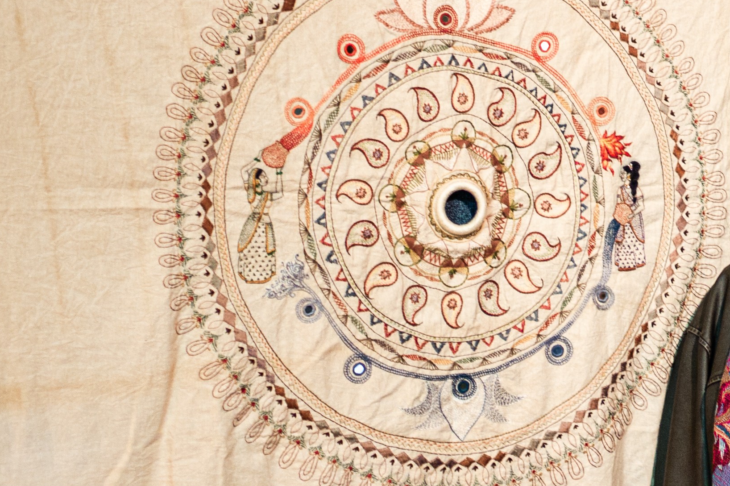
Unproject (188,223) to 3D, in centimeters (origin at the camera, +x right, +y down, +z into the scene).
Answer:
(-23, -3, 149)

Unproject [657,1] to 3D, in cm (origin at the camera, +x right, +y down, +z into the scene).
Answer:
(44, -36, 154)

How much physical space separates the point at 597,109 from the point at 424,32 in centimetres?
28

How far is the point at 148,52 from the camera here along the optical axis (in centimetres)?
148

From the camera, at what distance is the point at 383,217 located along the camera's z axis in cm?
152

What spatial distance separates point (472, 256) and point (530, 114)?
22 cm

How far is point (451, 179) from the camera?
1510mm

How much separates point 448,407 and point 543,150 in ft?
1.30

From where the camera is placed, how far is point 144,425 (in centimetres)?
149

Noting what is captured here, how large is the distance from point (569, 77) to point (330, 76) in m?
0.35

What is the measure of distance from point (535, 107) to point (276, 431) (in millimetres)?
587

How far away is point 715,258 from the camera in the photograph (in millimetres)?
1551

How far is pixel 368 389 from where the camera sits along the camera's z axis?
1514 millimetres

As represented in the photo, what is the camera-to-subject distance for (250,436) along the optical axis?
1.50 meters

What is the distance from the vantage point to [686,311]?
1.55m

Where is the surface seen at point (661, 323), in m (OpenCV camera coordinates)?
(0.45, 0.12, 1.55)

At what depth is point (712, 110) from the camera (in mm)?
1547

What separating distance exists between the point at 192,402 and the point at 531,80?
654mm
